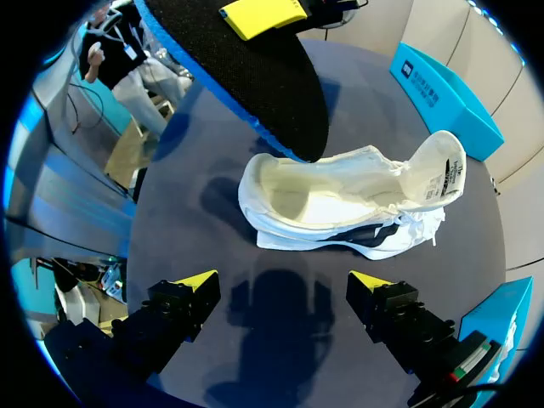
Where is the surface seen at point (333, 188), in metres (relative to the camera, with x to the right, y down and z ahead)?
(0.060, -0.025, 0.211)

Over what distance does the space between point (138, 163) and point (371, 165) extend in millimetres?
1790

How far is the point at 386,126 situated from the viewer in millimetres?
308

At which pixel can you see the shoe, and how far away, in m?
(340, 200), 0.229 m

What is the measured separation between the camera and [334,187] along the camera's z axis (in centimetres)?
20.9

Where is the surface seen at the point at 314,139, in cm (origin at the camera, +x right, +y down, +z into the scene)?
(1.8, -4.1, 10.0)

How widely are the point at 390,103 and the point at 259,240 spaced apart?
1.479ft

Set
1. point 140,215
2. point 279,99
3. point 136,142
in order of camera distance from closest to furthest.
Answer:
point 279,99
point 140,215
point 136,142

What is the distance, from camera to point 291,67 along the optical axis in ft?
0.236

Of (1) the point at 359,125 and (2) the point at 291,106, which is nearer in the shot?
(2) the point at 291,106

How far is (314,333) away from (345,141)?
307 mm

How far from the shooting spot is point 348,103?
0.329 meters

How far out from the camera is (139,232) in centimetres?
23.4

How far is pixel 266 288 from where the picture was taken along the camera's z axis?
0.213 m

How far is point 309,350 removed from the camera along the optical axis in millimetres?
182

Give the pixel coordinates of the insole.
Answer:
(246, 76)

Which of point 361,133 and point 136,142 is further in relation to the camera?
point 136,142

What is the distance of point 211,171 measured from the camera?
26.9 centimetres

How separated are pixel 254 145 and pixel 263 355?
0.321 meters
